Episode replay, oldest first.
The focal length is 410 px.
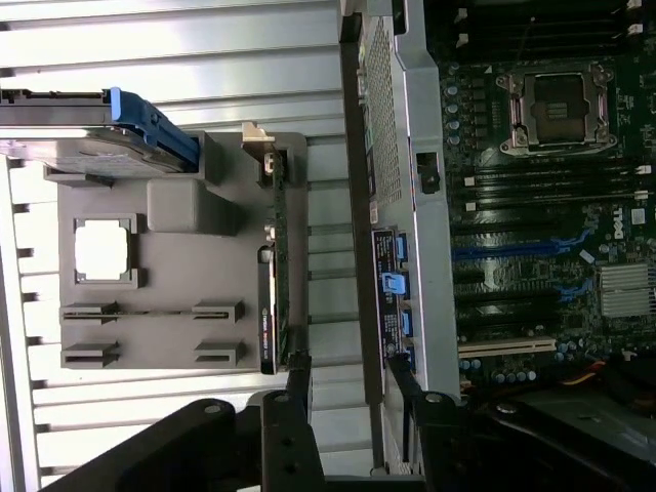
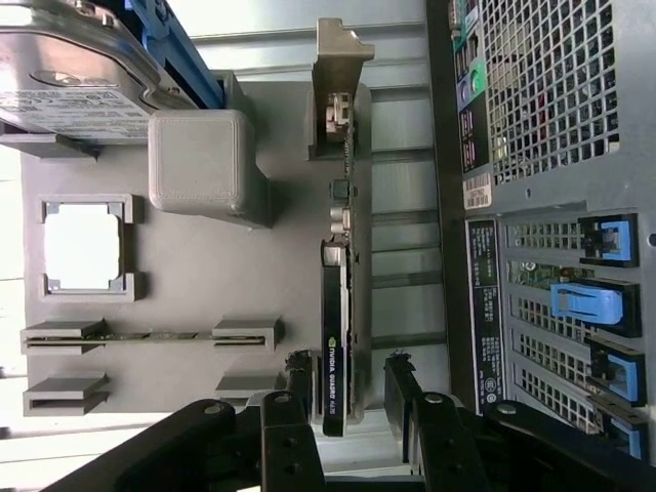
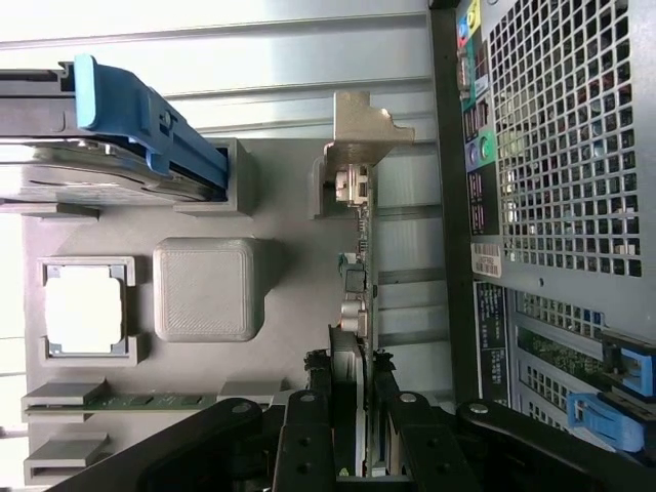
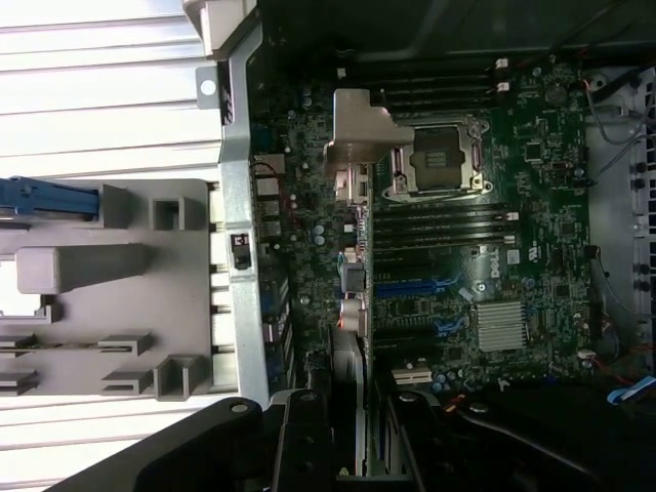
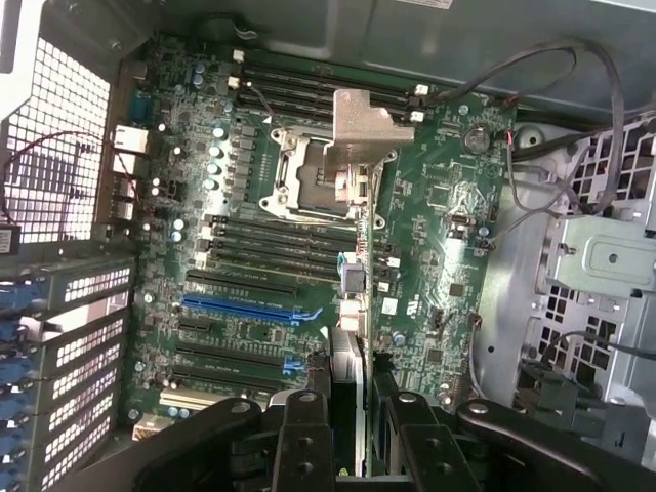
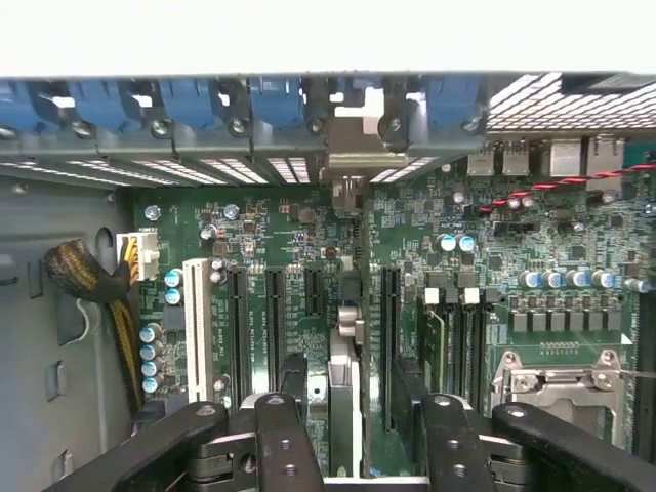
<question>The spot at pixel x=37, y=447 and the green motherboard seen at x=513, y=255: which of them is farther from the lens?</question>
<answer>the green motherboard seen at x=513, y=255</answer>
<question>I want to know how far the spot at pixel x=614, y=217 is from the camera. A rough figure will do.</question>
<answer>~216 mm</answer>
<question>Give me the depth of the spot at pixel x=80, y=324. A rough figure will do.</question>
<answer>~175 mm</answer>
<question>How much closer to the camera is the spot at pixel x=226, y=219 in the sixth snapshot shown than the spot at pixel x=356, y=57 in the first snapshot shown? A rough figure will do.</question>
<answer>123 mm</answer>
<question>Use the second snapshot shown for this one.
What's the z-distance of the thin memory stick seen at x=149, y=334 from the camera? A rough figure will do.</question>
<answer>~243 mm</answer>
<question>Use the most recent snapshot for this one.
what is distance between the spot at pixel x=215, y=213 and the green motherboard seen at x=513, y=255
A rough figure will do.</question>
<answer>~161 mm</answer>
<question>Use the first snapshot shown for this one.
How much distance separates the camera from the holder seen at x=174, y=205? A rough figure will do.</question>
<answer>~214 mm</answer>
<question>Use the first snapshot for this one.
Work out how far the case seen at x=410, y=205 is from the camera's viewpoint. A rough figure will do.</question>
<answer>~198 mm</answer>
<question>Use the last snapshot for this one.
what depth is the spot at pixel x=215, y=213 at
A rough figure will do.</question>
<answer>~214 mm</answer>
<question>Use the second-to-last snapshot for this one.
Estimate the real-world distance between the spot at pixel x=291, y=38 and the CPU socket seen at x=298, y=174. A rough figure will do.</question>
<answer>~101 mm</answer>
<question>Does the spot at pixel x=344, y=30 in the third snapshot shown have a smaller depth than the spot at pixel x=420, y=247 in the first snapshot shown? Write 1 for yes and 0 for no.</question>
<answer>0</answer>
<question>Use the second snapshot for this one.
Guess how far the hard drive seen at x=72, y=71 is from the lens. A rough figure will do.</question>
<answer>~135 mm</answer>
